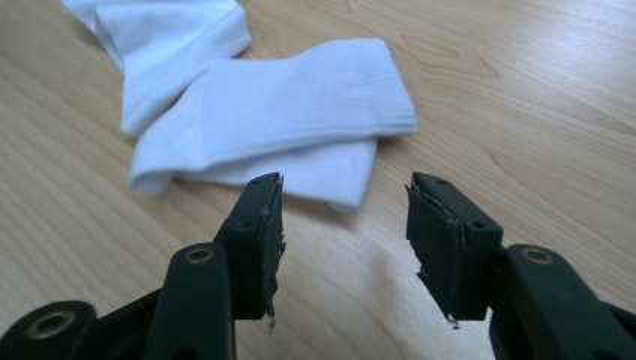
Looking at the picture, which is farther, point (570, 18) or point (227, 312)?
point (570, 18)

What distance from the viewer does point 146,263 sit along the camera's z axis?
0.501 ft

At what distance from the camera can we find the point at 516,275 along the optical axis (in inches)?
2.49

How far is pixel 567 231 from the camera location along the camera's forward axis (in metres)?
0.144

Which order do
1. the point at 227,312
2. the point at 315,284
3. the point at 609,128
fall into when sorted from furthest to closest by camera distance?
1. the point at 609,128
2. the point at 315,284
3. the point at 227,312

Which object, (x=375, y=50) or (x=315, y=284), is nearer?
(x=315, y=284)

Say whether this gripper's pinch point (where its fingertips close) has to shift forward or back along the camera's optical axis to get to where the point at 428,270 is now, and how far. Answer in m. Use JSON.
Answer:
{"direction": "back", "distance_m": 0.023}

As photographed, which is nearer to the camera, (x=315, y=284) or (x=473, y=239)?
(x=473, y=239)

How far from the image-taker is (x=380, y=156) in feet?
0.546

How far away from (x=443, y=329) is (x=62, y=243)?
0.596ft

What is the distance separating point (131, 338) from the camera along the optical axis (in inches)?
2.38

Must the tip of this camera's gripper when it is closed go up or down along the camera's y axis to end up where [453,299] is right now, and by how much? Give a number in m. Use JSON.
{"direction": "down", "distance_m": 0.022}

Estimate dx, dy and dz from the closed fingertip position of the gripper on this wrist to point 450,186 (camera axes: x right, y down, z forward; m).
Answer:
(0.028, -0.005, -0.022)

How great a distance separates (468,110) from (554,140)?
0.044 meters

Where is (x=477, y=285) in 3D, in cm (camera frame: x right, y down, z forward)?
(3.7, 2.4, 7.4)

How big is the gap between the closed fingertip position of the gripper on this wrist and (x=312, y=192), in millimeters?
43

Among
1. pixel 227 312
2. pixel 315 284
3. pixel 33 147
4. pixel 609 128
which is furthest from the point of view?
pixel 33 147

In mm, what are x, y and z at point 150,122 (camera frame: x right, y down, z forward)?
(-93, -32, 181)

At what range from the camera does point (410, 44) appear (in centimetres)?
19.7

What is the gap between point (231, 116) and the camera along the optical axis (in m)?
0.169

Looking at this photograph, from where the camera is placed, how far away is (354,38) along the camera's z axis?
202 millimetres

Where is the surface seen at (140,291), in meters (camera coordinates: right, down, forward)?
(-0.081, 0.051, 0.148)

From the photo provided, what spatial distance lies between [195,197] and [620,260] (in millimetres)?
194

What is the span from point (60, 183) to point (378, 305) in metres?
0.175

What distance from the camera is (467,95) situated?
0.587ft

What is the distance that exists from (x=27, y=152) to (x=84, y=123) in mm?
34

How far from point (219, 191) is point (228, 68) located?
0.072m
